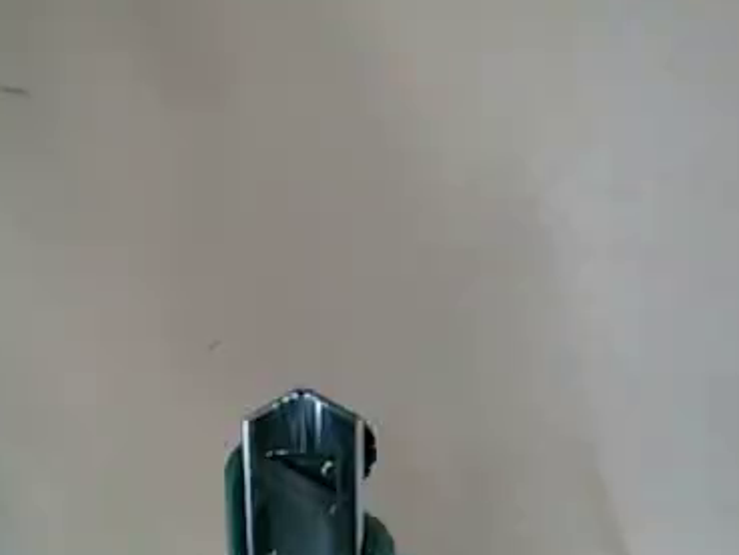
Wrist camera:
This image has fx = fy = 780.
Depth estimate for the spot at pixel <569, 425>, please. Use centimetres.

54.1 cm

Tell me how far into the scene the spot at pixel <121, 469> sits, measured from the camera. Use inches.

23.4 in

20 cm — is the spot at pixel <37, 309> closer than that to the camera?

No

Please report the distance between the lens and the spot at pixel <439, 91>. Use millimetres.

438 mm

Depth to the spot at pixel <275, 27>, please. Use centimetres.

42.8 cm

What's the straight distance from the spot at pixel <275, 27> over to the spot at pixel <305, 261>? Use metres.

0.141 m

